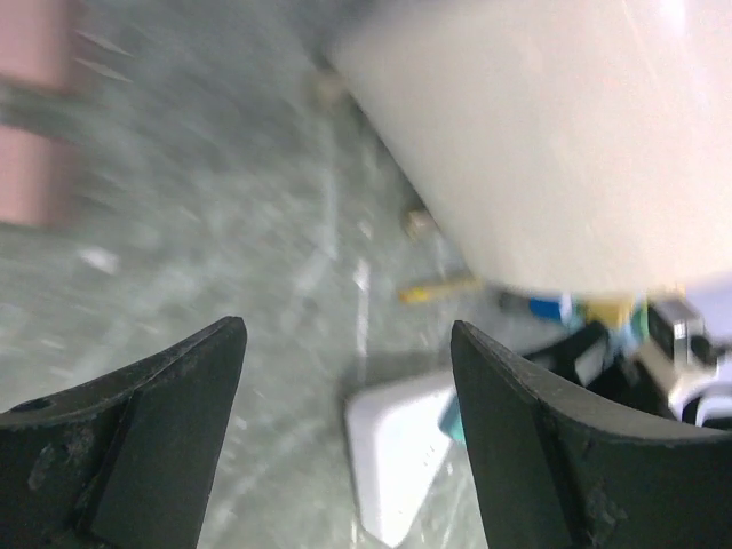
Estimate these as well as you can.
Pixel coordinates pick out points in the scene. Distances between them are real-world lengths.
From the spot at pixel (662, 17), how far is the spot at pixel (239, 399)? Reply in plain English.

I get 11.3 inches.

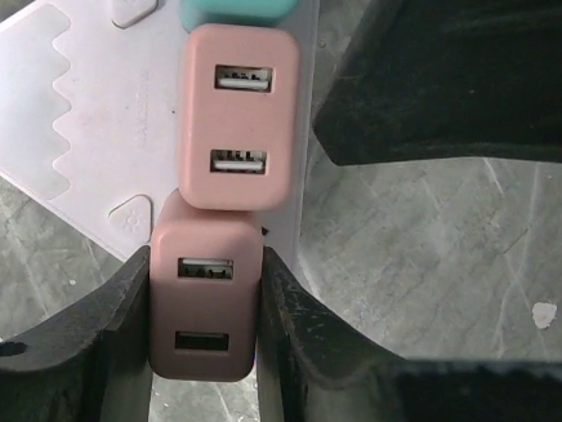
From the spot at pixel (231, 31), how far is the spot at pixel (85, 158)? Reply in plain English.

I get 2.7 inches.

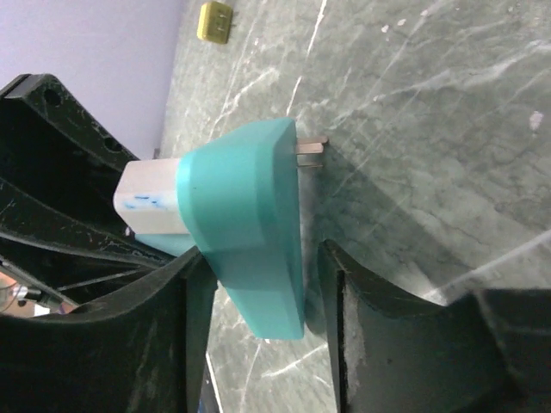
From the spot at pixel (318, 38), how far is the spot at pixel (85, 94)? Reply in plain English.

I get 23.7 inches.

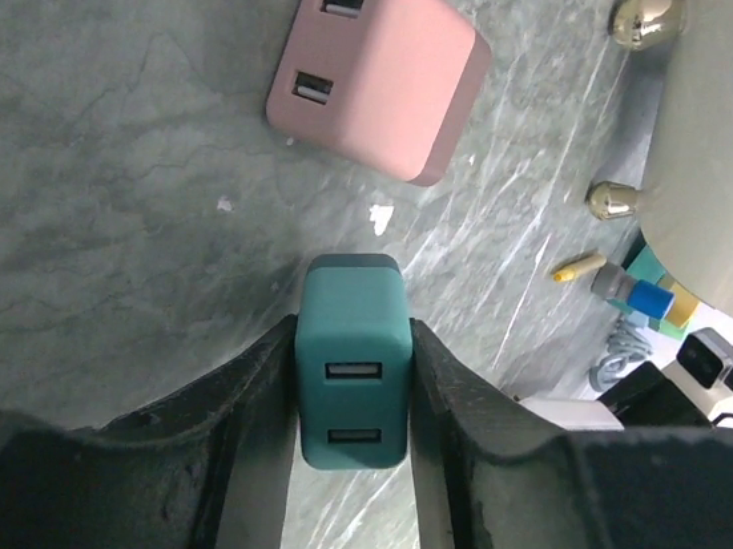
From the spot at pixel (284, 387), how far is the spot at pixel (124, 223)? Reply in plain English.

I get 1.9 inches.

